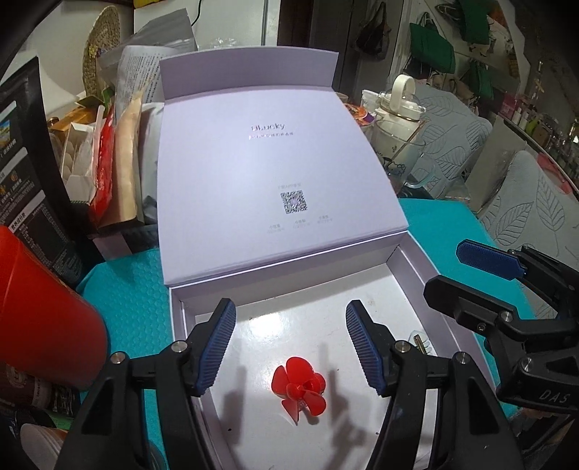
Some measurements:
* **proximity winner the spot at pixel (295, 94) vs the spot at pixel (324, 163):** The spot at pixel (324, 163)
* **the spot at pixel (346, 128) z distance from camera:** 0.221 meters
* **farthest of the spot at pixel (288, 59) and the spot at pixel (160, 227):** The spot at pixel (288, 59)
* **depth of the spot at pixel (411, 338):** 0.181 meters
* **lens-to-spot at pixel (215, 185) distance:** 0.170 meters
